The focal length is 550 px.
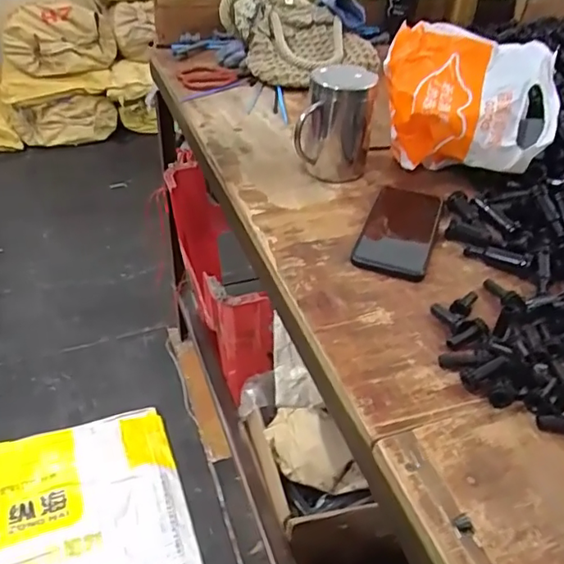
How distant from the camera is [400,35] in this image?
0.633 m

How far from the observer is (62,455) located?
1.157 metres

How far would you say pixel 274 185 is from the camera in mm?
670

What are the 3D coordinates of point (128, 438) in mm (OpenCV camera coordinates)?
(-336, 343, 1198)

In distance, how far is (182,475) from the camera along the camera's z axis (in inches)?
45.75

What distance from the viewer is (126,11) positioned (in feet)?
6.464

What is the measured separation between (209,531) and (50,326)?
2.415ft

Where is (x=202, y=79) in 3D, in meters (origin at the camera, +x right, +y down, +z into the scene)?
(-0.129, -0.329, 0.893)

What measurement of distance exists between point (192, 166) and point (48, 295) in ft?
2.426

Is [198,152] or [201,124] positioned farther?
[198,152]

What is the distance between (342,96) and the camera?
62.0 cm

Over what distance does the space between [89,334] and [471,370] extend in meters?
1.165

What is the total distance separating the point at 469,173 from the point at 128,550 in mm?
882

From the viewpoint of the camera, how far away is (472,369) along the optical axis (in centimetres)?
43.5

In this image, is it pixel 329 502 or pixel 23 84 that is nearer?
pixel 329 502

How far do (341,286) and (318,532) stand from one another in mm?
541

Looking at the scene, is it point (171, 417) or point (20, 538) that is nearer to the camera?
point (20, 538)

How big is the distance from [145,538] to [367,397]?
80.0 centimetres

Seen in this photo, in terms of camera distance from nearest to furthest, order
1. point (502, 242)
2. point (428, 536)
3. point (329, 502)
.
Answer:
point (428, 536)
point (502, 242)
point (329, 502)

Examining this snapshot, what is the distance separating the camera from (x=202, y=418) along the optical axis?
125.3cm

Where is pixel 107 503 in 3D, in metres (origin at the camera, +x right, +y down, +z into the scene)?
(-0.342, 0.436, 1.076)

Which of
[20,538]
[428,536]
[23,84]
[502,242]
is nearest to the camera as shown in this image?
[428,536]

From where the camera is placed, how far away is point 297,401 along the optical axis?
80.5 centimetres
